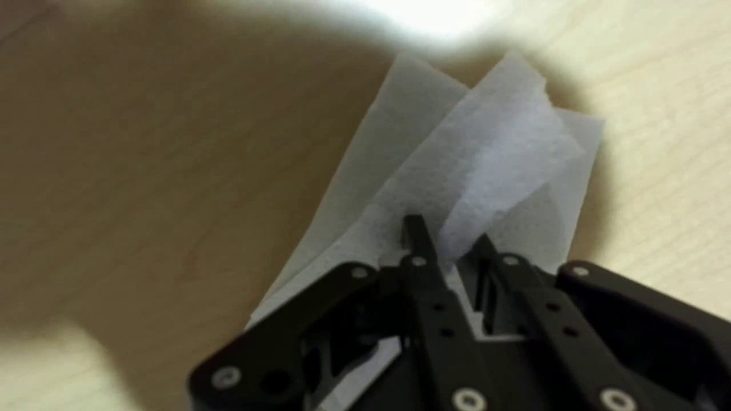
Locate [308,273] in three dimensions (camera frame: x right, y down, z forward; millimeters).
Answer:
(-25, 28, 176)

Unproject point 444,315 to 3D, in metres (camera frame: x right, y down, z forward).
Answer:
(0.017, 0.025, 0.095)

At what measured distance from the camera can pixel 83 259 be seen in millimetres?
171

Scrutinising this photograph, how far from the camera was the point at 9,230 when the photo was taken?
0.546ft

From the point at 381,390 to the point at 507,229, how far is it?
10.3cm

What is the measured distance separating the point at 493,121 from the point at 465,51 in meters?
0.029

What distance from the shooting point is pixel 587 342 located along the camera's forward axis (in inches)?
3.34

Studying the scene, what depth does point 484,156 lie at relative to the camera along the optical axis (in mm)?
153

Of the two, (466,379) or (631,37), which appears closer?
(466,379)

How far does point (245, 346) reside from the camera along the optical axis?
0.091m

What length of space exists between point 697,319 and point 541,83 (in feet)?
0.309

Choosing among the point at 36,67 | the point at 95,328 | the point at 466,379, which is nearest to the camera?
the point at 466,379

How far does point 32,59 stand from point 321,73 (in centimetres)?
10.3

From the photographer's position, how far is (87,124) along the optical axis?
15.7 centimetres

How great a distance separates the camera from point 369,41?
0.153 meters

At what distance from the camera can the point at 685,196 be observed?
0.174 metres

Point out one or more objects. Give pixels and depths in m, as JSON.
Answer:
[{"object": "white towel", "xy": [428, 182], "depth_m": 0.159}]

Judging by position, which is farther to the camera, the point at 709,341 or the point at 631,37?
the point at 631,37
